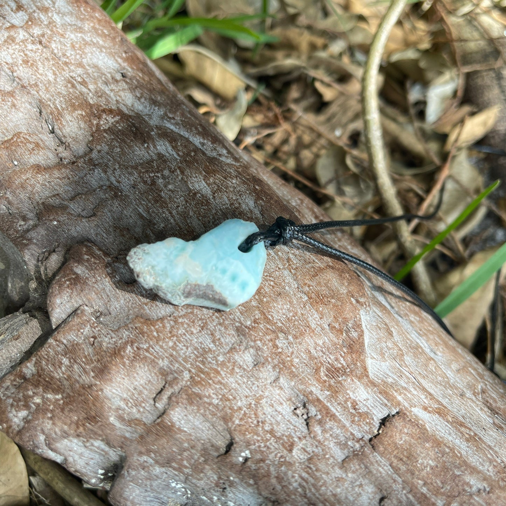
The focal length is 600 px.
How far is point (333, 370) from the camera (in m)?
0.156
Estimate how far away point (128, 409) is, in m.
0.149
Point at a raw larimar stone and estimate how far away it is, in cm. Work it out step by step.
Location: (202, 267)
Endpoints: (133, 271), (264, 263)
Apparent size = √((264 - 133)² + (271 - 263)²) = 131 px
True size ≈ 3.2 cm
Distance from the camera = focal length × true size / apparent size = 600 × 3.2 / 131 = 14.7 cm
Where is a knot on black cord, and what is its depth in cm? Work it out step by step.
Location: (271, 235)
Endpoints: (238, 247), (296, 225)
Apparent size = √((296 - 238)² + (247 - 225)²) = 62 px
True size ≈ 1.6 cm
Distance from the camera = focal length × true size / apparent size = 600 × 1.6 / 62 = 15.5 cm
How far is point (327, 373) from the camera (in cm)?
15.6
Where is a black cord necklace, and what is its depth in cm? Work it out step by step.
Location: (299, 234)
Endpoints: (251, 234), (450, 331)
Apparent size = √((450 - 251)² + (331 - 234)²) = 221 px
True size ≈ 6.0 cm
Distance from the camera = focal length × true size / apparent size = 600 × 6.0 / 221 = 16.3 cm
